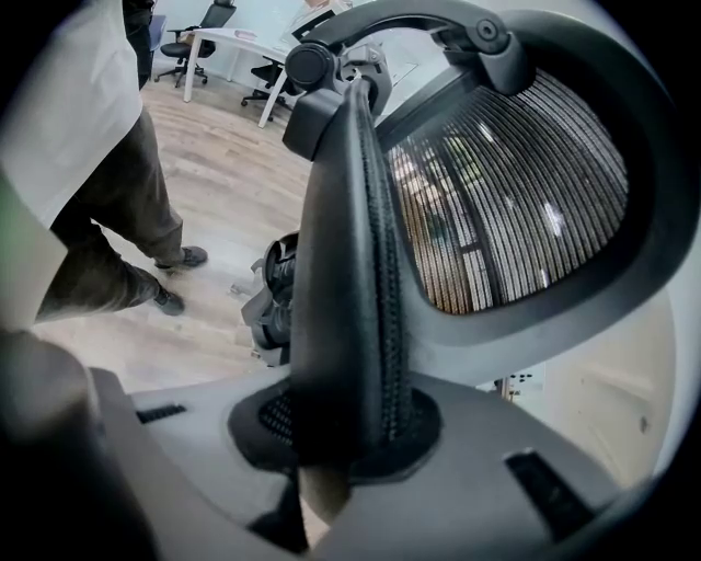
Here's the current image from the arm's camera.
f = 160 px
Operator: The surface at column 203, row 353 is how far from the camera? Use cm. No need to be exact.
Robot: About 67 cm.
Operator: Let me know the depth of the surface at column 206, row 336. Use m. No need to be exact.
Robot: About 0.71 m.
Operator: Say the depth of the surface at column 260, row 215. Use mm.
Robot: About 1097 mm.
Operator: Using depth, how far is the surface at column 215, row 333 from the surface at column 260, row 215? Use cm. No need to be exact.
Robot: About 85 cm.
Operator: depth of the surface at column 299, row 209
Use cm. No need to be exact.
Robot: About 133 cm.
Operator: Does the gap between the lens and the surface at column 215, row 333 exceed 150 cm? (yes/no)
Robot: No.
